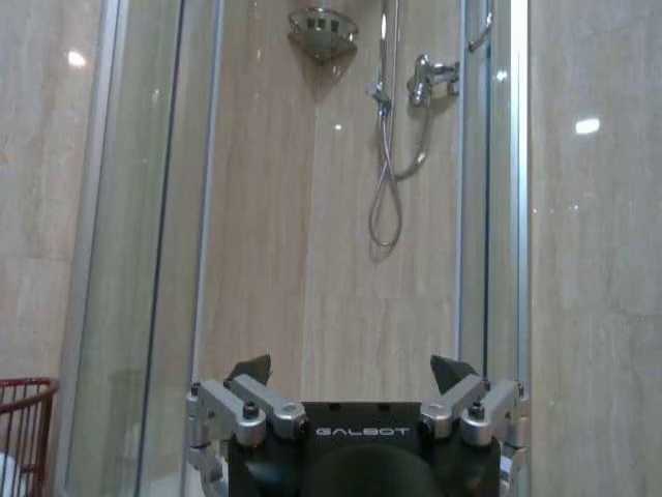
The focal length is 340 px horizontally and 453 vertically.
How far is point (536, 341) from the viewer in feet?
3.219

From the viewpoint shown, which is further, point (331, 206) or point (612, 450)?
point (331, 206)

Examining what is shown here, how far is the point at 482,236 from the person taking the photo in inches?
28.16

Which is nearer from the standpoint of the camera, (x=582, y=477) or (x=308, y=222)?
(x=582, y=477)

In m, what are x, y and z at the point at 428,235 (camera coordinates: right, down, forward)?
(0.336, -0.054, 1.221)

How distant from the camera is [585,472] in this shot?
88.7cm

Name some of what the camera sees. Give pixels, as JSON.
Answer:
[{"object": "hamper", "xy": [26, 414]}]

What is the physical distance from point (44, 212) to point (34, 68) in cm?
25.4

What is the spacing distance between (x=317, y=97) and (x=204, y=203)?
43.80 inches

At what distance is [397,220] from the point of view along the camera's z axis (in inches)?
51.17

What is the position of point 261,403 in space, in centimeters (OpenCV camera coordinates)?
(-3.2, 4.8, 14.7)

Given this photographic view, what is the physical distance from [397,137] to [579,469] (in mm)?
982

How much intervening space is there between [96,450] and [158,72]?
0.624 meters

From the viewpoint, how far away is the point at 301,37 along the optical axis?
150.5 centimetres

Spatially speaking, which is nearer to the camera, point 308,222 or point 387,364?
point 387,364

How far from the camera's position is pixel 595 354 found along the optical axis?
90.2 cm

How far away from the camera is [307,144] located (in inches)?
60.90

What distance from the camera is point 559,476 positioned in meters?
0.919
